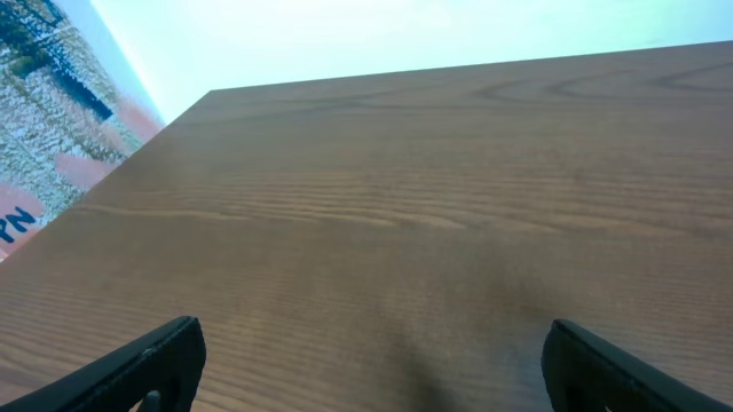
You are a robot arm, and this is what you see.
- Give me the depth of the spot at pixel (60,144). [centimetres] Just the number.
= 67.5
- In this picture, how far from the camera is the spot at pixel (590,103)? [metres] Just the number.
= 0.420
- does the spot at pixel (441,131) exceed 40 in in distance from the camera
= nope
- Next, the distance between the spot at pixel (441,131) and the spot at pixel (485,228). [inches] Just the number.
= 6.6
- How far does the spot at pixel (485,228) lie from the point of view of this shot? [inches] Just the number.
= 12.3
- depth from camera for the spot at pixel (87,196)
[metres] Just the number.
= 0.502
